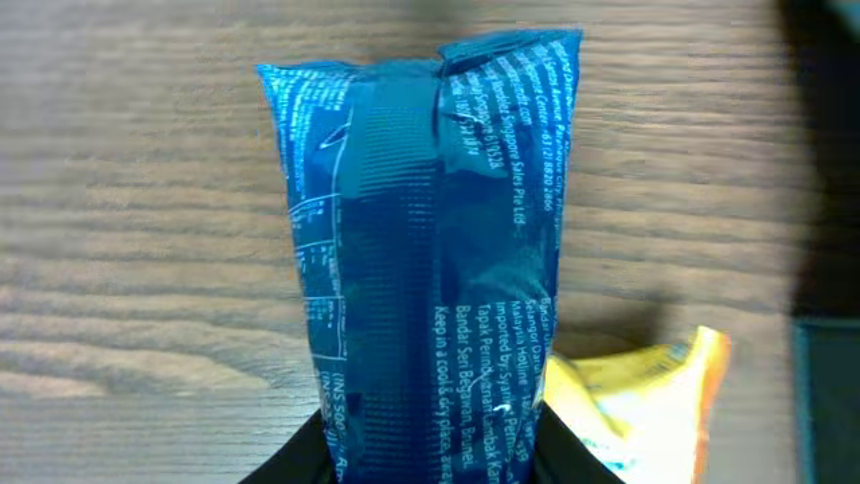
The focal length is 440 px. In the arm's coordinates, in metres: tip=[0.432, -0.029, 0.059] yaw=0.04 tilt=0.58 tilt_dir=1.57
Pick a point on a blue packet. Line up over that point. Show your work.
Blue packet: at (430, 269)
Spot straight below the gripper: (429, 396)
Error right in the image ≈ 0.000 m
Error up in the image ≈ 0.026 m
Image right, in the arm's axes = (cos(yaw), sin(yaw)) = (cos(0.04), sin(0.04)) = (0.999, 0.040)
Image up, in the arm's axes = (-sin(yaw), cos(yaw)) = (-0.040, 0.999)
Move = error right · image right + error up · image up = 0.000 · (0.999, 0.040) + 0.026 · (-0.040, 0.999) = (-0.001, 0.026) m
Goal = tip + move = (0.432, -0.029) + (-0.001, 0.026) = (0.431, -0.003) m
Length of the move = √((-0.001)² + 0.026²) = 0.026 m
Already lined up (within 0.02 m)? 0.026 ≥ 0.02, so no
